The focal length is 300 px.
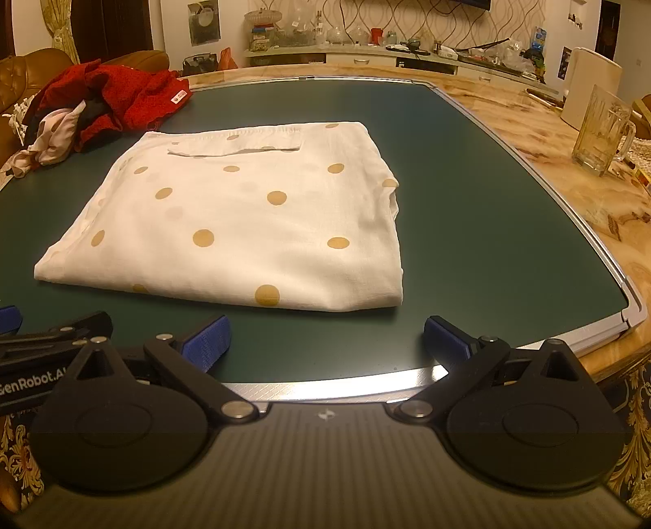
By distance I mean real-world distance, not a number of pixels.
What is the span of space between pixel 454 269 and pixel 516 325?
0.06 m

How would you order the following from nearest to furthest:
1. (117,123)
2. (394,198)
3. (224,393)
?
(224,393)
(394,198)
(117,123)

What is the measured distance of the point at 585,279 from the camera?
0.591ft

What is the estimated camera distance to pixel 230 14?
5.583 feet

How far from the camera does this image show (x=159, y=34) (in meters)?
1.75

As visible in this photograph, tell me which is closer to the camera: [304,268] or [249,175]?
[304,268]

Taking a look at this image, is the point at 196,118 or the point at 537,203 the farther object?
the point at 196,118

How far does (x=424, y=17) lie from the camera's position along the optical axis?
5.834ft

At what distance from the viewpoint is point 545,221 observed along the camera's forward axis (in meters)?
0.23

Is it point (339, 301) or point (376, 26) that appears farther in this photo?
point (376, 26)

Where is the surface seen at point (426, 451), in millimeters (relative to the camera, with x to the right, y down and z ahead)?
(18, 36, 44)

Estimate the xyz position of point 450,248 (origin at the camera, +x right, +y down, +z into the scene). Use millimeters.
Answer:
(86, -2, 202)

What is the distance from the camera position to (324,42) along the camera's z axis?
1845mm

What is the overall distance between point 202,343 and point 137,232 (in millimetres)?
108

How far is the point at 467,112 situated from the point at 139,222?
490 mm

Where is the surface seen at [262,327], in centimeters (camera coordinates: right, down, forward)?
(-3.5, 4.1, 15.5)

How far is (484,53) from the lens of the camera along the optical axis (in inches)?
72.67

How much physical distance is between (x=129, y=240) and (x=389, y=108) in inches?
15.16

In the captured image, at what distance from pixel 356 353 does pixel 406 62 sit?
2231 millimetres

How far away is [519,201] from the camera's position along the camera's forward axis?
0.25 m

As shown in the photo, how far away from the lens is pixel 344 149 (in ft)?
0.80

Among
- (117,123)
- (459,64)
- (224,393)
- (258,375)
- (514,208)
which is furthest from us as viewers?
(459,64)

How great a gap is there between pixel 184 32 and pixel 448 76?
2.20 m
